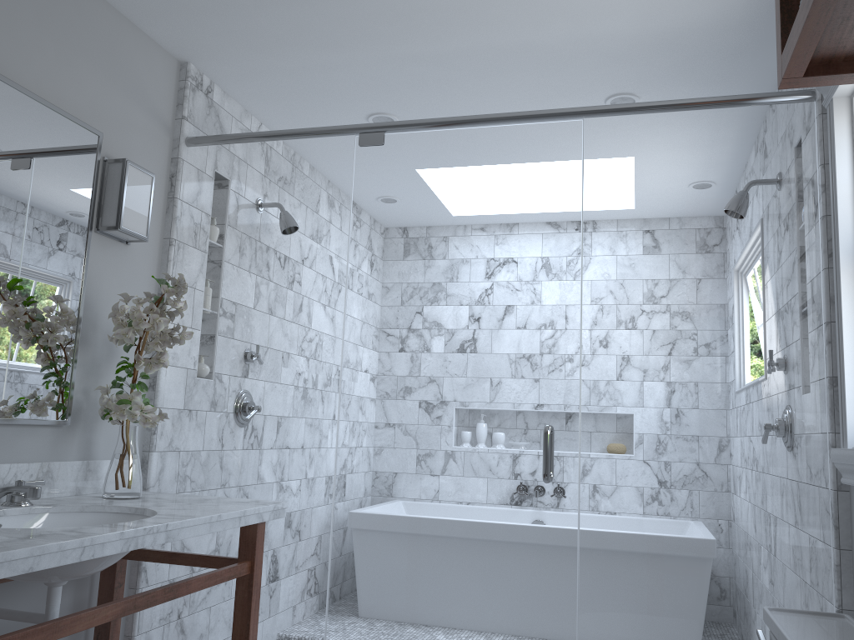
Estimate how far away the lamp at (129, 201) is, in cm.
258.0
